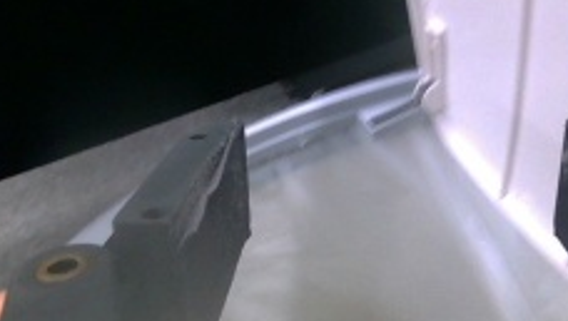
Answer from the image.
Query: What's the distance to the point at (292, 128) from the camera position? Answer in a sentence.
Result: The depth is 199 mm.
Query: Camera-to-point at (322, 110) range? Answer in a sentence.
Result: It's about 199 mm away.
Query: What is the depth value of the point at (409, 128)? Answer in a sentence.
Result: The camera is 210 mm from the point at (409, 128).
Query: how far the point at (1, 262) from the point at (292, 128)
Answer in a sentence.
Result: I get 1441 mm.
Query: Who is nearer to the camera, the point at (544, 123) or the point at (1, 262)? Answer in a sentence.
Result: The point at (544, 123) is closer.
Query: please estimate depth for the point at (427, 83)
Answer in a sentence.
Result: It's roughly 197 mm from the lens.
